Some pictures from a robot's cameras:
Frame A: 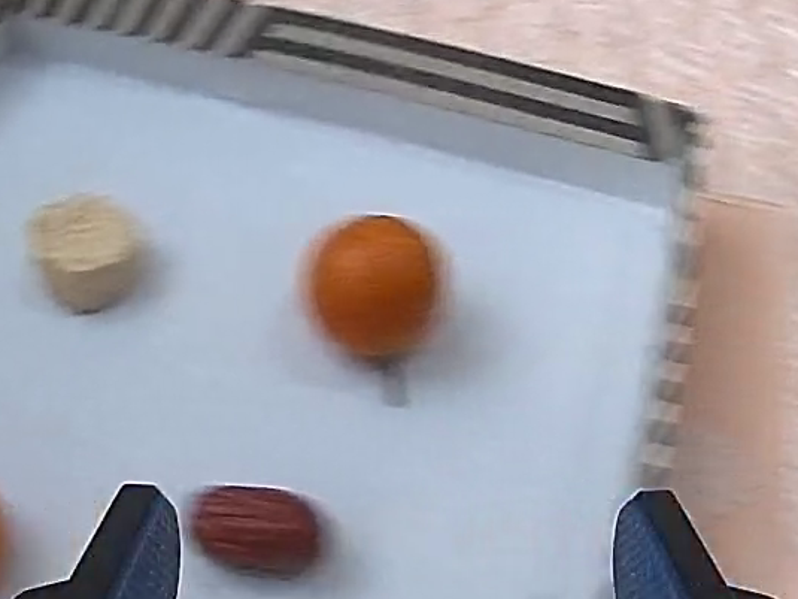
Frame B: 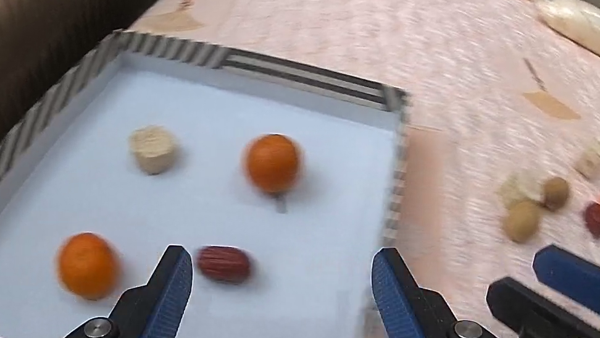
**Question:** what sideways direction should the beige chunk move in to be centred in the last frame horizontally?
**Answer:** Right

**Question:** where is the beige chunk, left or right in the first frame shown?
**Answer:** Left

